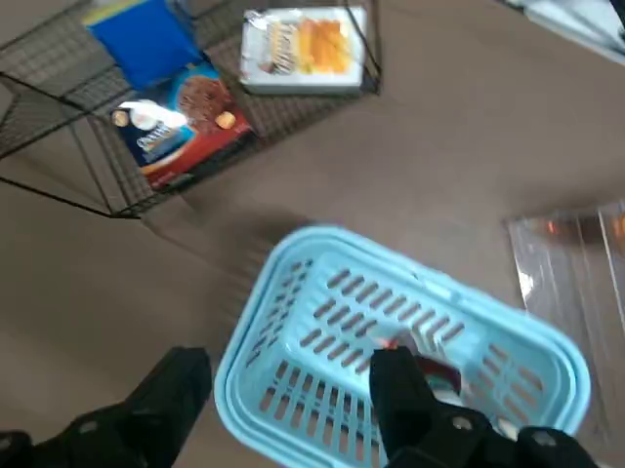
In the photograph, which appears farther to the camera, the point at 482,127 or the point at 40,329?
the point at 40,329

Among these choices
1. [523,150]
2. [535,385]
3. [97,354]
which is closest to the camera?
[535,385]

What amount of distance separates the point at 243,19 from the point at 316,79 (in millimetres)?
162

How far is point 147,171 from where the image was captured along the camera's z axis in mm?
496

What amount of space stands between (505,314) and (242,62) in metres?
0.433

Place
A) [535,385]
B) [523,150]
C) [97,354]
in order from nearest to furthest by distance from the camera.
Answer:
1. [535,385]
2. [523,150]
3. [97,354]

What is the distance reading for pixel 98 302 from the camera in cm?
57.6

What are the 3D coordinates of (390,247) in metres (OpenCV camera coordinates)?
(0.104, 0.013, 0.529)

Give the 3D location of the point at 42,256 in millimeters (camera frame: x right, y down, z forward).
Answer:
(-425, 29, 583)

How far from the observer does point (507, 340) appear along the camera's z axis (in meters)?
0.458

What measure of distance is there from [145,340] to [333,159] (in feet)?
1.285

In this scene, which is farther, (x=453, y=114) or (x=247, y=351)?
(x=453, y=114)

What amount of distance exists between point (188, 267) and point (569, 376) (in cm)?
48.0

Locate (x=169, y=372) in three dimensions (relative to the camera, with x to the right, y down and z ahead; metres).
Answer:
(-0.047, 0.043, 0.120)

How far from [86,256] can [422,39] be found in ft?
1.925

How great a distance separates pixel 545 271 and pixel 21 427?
2.693 feet

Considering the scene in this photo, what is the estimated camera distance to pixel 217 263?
1.821ft

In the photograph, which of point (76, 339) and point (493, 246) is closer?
point (493, 246)

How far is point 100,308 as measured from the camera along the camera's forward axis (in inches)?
22.69

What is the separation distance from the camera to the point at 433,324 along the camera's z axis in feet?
1.716

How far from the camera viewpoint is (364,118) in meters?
0.527

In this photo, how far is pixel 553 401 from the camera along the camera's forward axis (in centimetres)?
35.5

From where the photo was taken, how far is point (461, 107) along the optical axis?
20.19 inches
